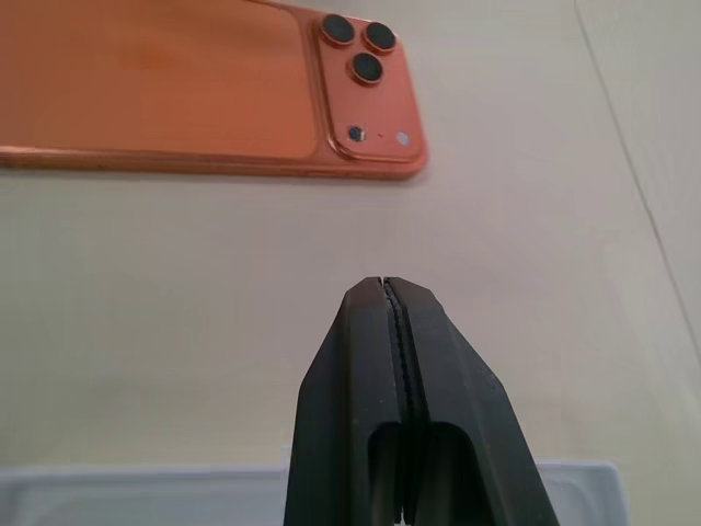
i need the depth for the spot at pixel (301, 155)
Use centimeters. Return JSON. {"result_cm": 16.7}
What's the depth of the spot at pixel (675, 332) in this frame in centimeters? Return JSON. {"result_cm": 21.1}
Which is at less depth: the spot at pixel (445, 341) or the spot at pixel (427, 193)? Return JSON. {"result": "spot at pixel (445, 341)"}
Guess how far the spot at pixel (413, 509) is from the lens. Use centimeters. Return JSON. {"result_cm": 6.4}
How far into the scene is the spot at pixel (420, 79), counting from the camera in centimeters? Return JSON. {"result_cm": 21.5}
